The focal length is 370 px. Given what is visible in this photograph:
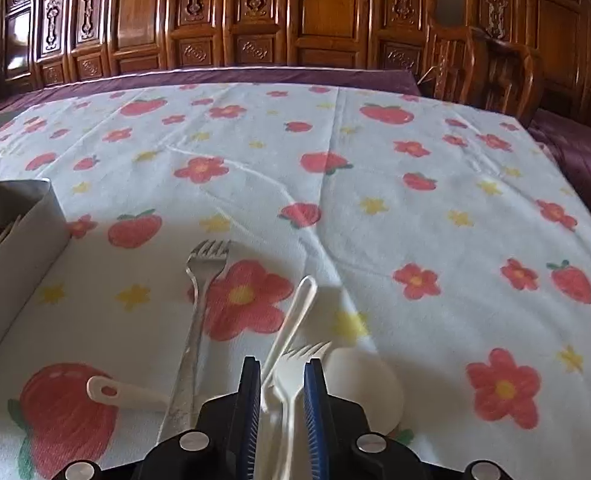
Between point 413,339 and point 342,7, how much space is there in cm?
117.3

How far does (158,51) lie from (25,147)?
90.9cm

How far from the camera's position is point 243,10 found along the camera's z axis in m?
1.09

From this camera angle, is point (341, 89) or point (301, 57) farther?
point (301, 57)

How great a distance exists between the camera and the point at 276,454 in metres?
0.15

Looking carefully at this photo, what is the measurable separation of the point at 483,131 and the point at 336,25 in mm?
809

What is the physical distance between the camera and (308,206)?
32.0cm

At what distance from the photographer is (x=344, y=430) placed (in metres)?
0.08

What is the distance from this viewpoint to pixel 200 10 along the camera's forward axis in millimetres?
1109

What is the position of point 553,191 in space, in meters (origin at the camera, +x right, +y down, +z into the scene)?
(0.312, -0.067, 0.372)

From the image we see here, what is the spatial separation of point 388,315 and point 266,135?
285 mm

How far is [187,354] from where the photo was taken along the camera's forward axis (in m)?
0.20

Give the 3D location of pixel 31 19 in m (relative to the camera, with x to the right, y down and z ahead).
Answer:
(-1.175, -1.057, 1.155)

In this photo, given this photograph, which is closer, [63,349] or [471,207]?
[63,349]

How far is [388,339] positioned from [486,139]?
0.39 m

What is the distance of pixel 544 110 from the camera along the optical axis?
3.179ft

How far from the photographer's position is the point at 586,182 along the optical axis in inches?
24.51

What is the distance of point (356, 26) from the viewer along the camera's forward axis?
106.6cm

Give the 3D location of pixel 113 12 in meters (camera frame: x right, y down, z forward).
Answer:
(-0.689, -0.916, 1.133)

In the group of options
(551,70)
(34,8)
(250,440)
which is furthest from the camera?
(34,8)

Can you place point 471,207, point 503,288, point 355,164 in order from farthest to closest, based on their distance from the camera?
point 355,164, point 471,207, point 503,288

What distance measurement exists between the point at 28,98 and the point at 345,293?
5.322 ft

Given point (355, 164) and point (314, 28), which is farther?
point (314, 28)
